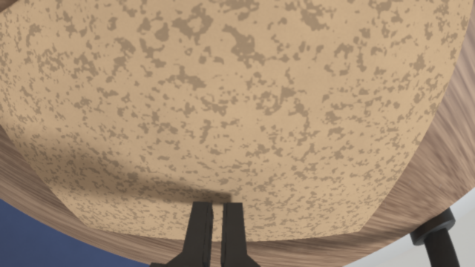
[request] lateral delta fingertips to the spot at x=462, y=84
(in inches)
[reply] Right 7.0 in
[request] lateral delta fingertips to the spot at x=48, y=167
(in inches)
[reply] Left 4.6 in
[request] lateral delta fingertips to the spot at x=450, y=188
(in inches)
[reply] Right 11.3 in
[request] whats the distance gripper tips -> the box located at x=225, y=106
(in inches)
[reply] 2.6 in
